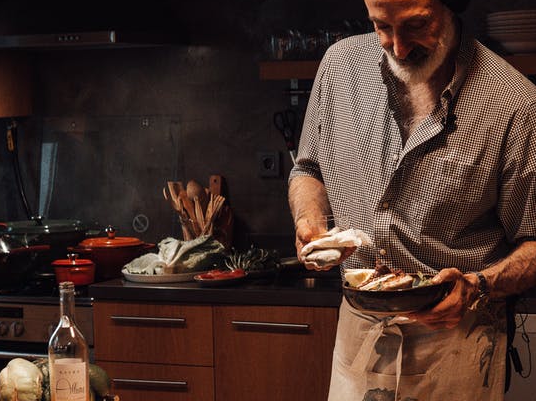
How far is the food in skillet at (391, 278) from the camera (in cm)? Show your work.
Edges: (343, 278), (429, 278)
True size ≈ 15.9 cm
Size in the image = 429 − 343 = 86 px
Focal length ≈ 1200 px
Depth = focal length × true size / size in the image = 1200 × 15.9 / 86 = 221.9 cm
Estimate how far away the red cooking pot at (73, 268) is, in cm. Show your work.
Edges: (52, 270), (95, 270)
True size ≈ 15.5 cm
Size in the image = 95 − 52 = 43 px
Depth = focal length × true size / size in the image = 1200 × 15.5 / 43 = 432.6 cm
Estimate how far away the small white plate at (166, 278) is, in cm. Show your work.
Edges: (122, 277), (195, 277)
True size ≈ 25.3 cm
Size in the image = 195 − 122 = 73 px
Depth = focal length × true size / size in the image = 1200 × 25.3 / 73 = 415.9 cm
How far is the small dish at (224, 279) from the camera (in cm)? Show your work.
Edges: (194, 279), (246, 277)
True size ≈ 18.3 cm
Size in the image = √((246 − 194)² + (279 − 277)²) = 52 px
Depth = focal length × true size / size in the image = 1200 × 18.3 / 52 = 422.3 cm
